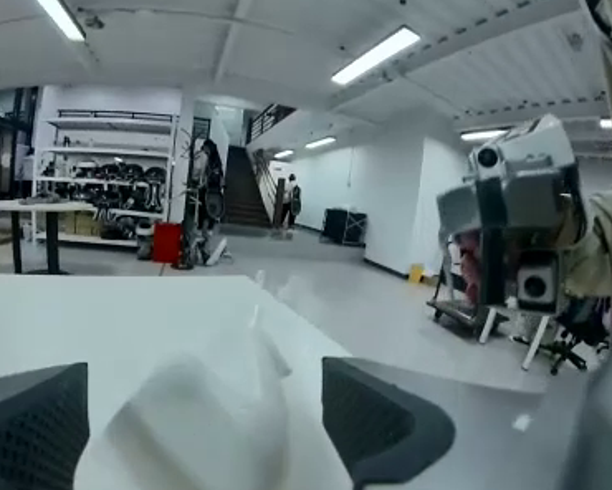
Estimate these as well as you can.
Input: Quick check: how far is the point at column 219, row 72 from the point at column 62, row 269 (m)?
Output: 3.345 m
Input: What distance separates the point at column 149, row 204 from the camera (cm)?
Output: 295.4 cm
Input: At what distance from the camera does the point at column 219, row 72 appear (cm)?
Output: 299.5 cm
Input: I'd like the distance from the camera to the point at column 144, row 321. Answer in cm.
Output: 30.0 cm
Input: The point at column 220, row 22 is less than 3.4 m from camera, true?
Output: Yes
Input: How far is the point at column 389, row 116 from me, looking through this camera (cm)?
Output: 462.9 cm
